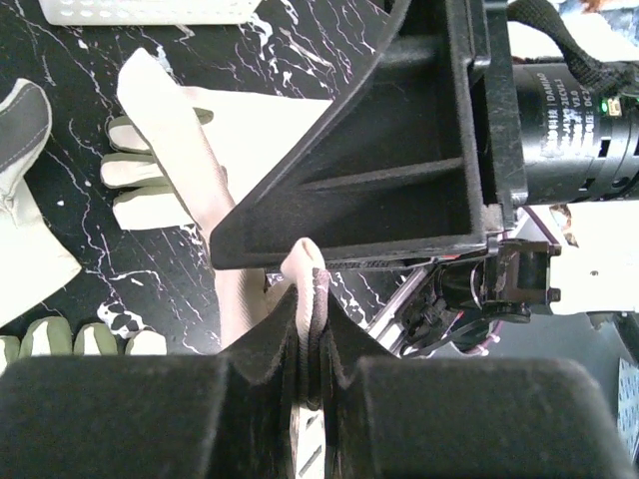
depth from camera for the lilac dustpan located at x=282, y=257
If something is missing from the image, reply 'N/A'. N/A
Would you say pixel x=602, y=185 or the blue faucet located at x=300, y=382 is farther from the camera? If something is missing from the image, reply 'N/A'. N/A
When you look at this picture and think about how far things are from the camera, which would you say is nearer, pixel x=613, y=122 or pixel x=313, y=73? pixel x=613, y=122
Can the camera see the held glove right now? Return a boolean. true
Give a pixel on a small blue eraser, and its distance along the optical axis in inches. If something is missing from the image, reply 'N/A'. N/A
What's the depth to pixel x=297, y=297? roughly 4.9 in
